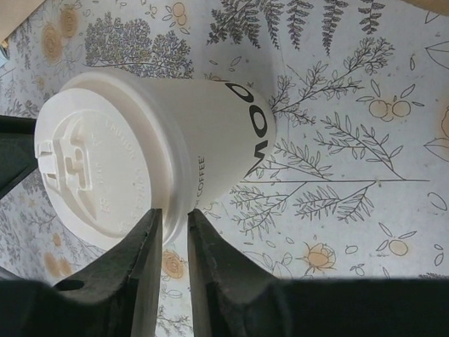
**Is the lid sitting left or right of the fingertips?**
Left

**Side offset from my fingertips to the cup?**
Left by 10 mm

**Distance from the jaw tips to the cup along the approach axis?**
21 mm

